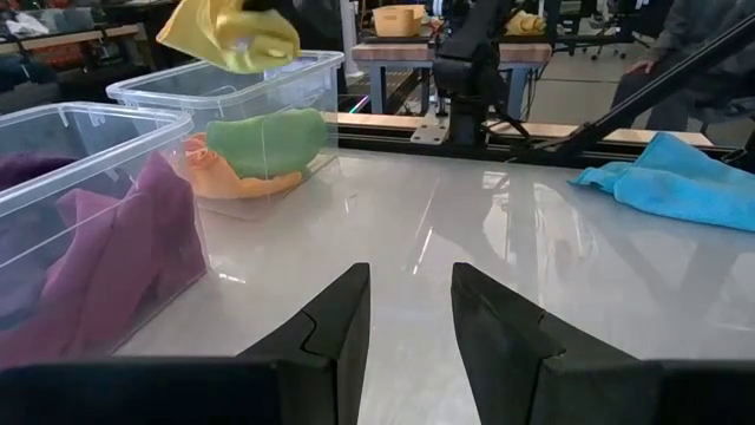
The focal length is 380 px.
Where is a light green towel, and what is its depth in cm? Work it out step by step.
Position in the image: (268, 145)
Edge pixels: (263, 116), (273, 177)
Apparent size = sqrt((273 - 263)**2 + (177 - 116)**2) = 62 px
Actual size ~ 7.7 cm
Depth = focal length * actual size / apparent size = 380 * 7.7 / 62 = 47.2 cm
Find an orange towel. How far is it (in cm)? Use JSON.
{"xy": [216, 182], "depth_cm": 44.7}
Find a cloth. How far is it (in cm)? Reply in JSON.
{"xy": [677, 184], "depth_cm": 42.7}
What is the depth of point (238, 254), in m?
0.406
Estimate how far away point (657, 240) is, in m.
0.393
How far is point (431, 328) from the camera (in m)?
0.310
